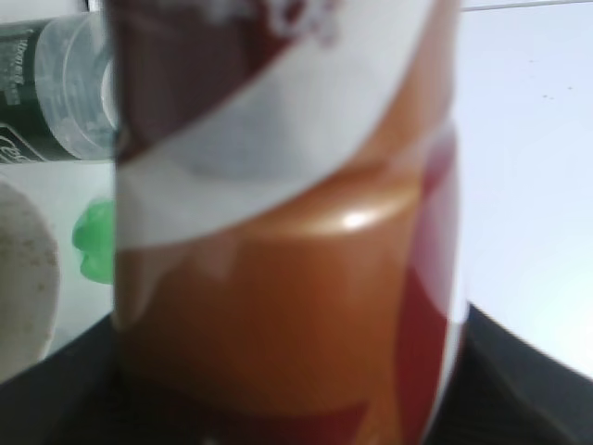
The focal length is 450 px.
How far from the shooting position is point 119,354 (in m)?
0.078

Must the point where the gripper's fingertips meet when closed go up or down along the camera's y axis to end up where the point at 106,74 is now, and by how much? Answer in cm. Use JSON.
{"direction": "up", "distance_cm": 7.2}

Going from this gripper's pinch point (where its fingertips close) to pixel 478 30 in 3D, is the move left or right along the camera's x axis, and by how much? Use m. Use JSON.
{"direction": "right", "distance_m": 0.155}

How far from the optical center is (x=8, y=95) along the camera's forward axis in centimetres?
16.5

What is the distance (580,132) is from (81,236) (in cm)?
40.9

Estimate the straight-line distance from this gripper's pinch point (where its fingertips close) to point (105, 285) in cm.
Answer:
25.9

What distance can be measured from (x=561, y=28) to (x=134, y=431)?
1.451ft

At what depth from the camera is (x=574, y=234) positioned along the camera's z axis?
0.415 m

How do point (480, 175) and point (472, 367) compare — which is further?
point (480, 175)

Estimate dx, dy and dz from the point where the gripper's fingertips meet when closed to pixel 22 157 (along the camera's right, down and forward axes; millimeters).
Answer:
(-110, -45, 64)

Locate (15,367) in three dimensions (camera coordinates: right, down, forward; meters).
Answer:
(-0.092, 0.052, 0.148)

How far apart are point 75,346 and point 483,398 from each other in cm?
6.8

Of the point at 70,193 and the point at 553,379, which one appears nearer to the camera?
the point at 553,379

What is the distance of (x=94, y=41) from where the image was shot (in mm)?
164

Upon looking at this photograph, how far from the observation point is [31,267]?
6.35 inches

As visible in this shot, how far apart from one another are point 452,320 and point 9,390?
0.251ft

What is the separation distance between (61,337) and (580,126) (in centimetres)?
43.6

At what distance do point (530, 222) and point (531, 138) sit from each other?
7.5cm

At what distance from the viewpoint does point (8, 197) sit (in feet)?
0.480

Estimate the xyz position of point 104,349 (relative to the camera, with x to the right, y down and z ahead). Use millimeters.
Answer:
(-34, 25, 80)

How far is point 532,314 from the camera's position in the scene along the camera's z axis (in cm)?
43.2

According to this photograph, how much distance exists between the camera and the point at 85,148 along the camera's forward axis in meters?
0.179

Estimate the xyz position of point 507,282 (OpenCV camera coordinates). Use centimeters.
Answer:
(19.5, 7.2, 42.9)

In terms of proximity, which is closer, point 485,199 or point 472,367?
point 472,367

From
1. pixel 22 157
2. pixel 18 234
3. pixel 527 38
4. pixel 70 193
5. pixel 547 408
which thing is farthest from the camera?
pixel 527 38

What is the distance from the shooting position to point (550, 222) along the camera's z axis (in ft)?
1.363

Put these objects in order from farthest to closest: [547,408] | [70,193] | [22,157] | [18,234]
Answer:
[70,193], [22,157], [18,234], [547,408]
